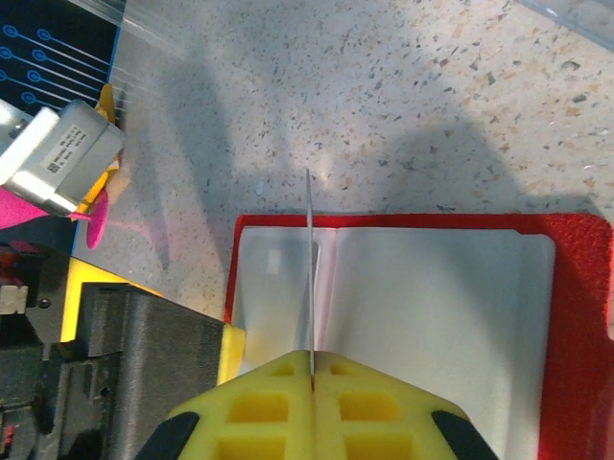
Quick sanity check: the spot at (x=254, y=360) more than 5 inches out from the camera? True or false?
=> True
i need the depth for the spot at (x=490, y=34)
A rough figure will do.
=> 12 centimetres
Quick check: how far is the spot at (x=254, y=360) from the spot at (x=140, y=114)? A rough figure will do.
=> 35 centimetres
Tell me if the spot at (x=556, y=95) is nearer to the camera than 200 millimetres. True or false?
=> True
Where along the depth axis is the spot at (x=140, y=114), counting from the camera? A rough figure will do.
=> 41 centimetres
